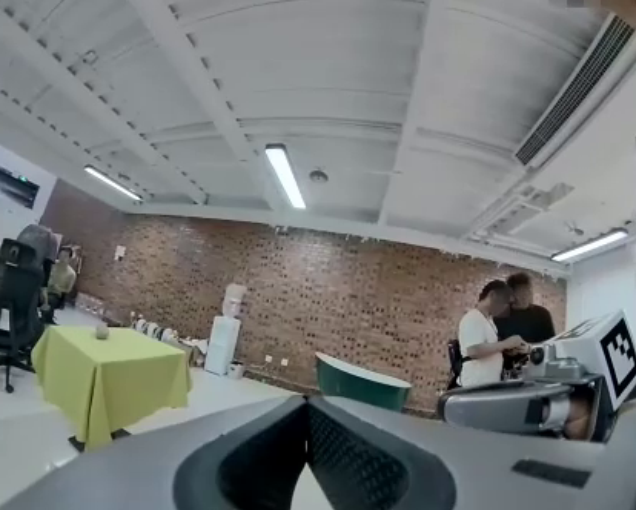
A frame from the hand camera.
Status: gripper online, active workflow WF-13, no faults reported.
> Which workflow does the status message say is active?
The active workflow is WF-13.
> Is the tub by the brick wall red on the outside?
No, the outside of the tub is green.
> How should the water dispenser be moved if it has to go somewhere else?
Take the bottle off the top first, then keep the dispenser upright while moving it.
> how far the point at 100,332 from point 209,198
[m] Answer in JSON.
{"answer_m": 3.6}
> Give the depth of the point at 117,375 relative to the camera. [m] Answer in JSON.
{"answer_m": 0.7}
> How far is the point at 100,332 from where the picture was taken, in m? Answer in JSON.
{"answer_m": 0.9}
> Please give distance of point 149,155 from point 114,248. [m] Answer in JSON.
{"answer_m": 2.8}
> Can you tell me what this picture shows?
It shows a wide view of a large room with a brick wall and a white ceiling, with a table under a yellow-green cloth, a green tub, a water dispenser, a few people and robot equipment in front.
